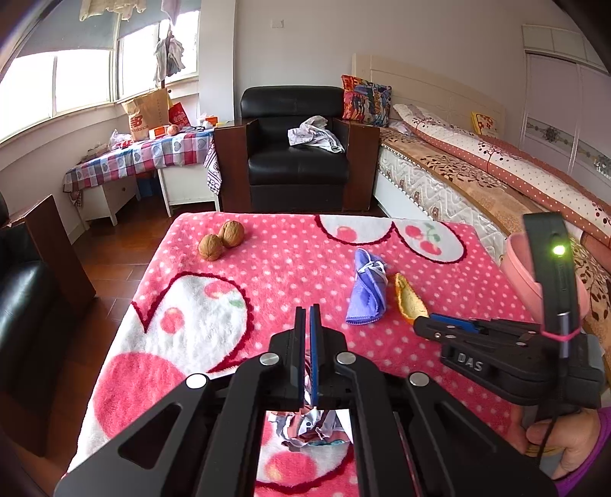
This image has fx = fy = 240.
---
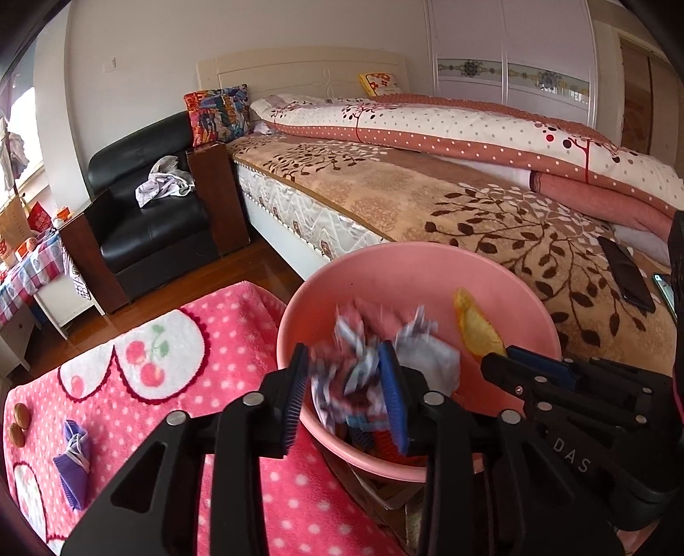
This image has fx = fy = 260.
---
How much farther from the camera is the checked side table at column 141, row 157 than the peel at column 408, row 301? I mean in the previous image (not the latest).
84 cm behind.

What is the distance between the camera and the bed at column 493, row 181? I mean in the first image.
I'd estimate 64 cm.

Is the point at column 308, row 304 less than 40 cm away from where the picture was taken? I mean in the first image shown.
Yep.

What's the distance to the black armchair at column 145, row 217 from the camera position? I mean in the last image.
It's 91 cm away.

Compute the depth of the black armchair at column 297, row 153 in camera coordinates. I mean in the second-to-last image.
123 cm or so.

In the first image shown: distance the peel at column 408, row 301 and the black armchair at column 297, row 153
Looks like 118 cm.

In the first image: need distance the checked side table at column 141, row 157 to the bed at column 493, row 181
It's about 175 cm.

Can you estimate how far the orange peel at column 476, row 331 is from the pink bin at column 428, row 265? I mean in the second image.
It comes to 12 cm.

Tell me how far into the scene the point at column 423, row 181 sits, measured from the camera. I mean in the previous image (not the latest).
Estimated at 85 cm.

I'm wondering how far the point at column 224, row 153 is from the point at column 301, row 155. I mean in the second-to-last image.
Roughly 42 cm.

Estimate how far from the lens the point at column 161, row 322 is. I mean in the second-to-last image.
The camera is 20 cm from the point at column 161, row 322.

